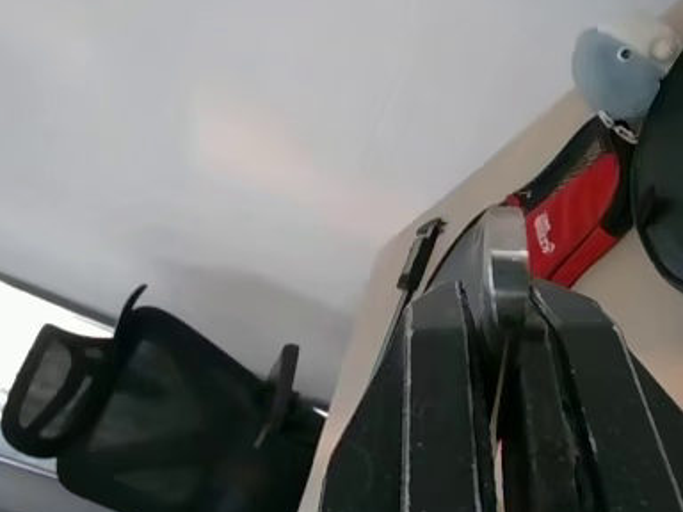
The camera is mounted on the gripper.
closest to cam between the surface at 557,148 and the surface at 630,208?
In this photo, of the surface at 557,148 and the surface at 630,208, the one closer to the camera is the surface at 630,208.

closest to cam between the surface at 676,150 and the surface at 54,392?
In this photo, of the surface at 676,150 and the surface at 54,392, the one closer to the camera is the surface at 676,150.

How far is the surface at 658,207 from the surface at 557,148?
Taking depth into account, the surface at 658,207 and the surface at 557,148 are 19.6 centimetres apart.

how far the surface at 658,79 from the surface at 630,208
The estimated distance from the surface at 630,208 to the surface at 658,79 is 8.5 centimetres.

